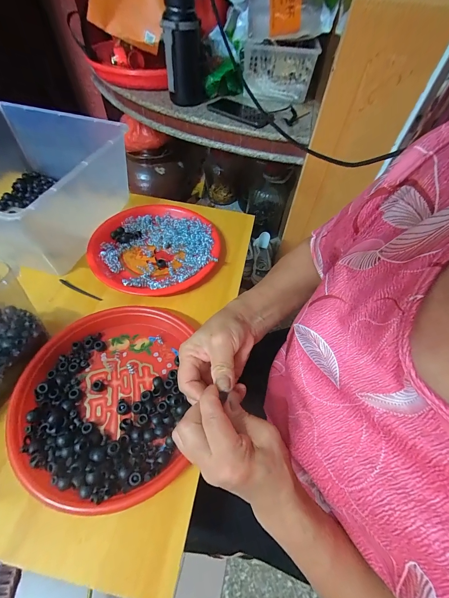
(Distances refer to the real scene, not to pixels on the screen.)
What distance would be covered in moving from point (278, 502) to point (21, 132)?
77.0 centimetres

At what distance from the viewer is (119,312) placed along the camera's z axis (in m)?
0.392

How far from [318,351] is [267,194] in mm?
947

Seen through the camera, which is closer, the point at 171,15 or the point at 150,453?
the point at 150,453

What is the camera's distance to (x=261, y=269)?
1.060m

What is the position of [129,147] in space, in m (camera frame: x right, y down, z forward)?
(-0.374, -0.597, 1.030)

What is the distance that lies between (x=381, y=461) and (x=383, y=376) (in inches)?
2.24

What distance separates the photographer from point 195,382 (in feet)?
0.859

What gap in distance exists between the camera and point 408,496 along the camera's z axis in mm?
158

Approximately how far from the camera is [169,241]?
1.664 feet

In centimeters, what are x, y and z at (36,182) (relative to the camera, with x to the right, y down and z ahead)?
(-42.5, -26.2, 59.1)

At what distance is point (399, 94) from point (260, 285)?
501 millimetres

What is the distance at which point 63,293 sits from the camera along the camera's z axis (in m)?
0.433

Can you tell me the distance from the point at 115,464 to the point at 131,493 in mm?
35

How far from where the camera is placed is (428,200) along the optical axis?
19.4 cm

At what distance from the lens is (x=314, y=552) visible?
216 mm

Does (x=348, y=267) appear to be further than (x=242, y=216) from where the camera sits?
No

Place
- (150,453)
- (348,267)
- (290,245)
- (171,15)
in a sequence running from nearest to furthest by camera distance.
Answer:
1. (348,267)
2. (150,453)
3. (171,15)
4. (290,245)

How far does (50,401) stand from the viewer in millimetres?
327

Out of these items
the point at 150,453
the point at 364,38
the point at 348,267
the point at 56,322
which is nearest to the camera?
the point at 348,267

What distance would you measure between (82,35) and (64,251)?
29.34 inches

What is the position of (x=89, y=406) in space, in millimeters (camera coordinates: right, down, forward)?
(-172, 137, 334)

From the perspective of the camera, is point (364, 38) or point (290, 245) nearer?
point (364, 38)
